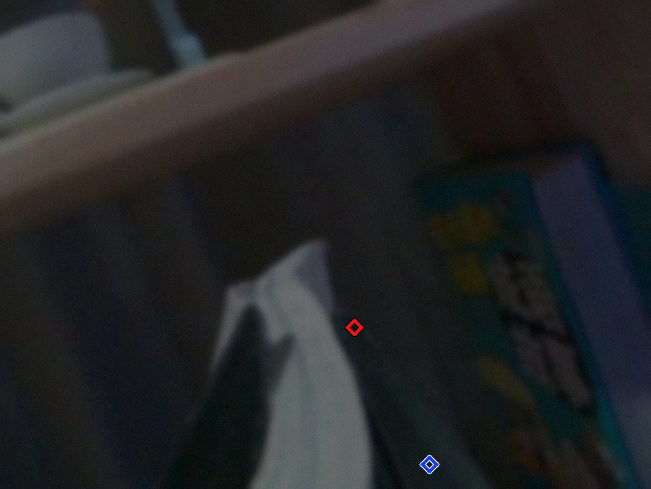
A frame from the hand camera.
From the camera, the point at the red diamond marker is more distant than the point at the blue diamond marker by 2.3cm.
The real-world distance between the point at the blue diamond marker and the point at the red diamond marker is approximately 2.6cm.
